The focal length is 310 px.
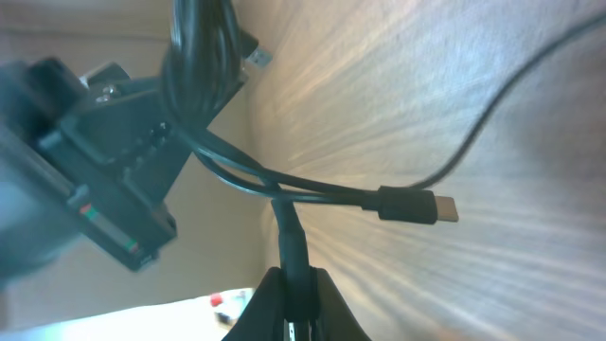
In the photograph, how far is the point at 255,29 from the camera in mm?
697

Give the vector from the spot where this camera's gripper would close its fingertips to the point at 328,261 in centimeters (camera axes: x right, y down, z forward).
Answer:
(4.0, 9.6, 34.0)

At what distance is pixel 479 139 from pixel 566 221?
0.209 ft

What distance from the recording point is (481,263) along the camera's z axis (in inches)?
7.85

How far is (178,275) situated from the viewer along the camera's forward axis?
760 millimetres

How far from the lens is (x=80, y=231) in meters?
0.129

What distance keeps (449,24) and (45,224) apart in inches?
9.90

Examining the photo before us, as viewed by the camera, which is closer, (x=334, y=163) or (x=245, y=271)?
(x=334, y=163)

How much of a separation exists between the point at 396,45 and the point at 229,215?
2.133 feet

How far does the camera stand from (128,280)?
28.76 inches

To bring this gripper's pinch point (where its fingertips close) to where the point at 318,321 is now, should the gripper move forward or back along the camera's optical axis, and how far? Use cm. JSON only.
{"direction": "back", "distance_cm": 2.2}

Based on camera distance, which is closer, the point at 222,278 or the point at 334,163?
the point at 334,163

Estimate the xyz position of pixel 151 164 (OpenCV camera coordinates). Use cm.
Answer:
(-6.4, -0.2, 13.2)

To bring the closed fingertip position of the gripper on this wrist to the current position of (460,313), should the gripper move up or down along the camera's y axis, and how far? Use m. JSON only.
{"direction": "down", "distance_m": 0.068}

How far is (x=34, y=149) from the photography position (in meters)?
0.115

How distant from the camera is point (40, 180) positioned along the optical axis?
4.59 inches

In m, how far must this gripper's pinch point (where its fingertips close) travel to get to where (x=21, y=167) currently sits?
0.111

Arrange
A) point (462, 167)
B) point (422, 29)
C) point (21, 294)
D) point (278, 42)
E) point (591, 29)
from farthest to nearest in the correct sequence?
point (21, 294), point (278, 42), point (422, 29), point (462, 167), point (591, 29)

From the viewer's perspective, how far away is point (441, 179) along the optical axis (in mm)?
224

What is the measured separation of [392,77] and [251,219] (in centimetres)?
63.6

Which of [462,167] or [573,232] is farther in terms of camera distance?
[462,167]

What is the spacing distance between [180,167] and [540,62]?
18.6 cm

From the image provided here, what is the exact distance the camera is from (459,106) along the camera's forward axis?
0.668 ft

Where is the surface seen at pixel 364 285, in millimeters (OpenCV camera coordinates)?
(72, 131, 346)

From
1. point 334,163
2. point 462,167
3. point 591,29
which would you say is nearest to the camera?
point 591,29

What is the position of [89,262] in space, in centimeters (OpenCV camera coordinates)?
(-49.3, 21.8, 71.3)

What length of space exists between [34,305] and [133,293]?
20.5 centimetres
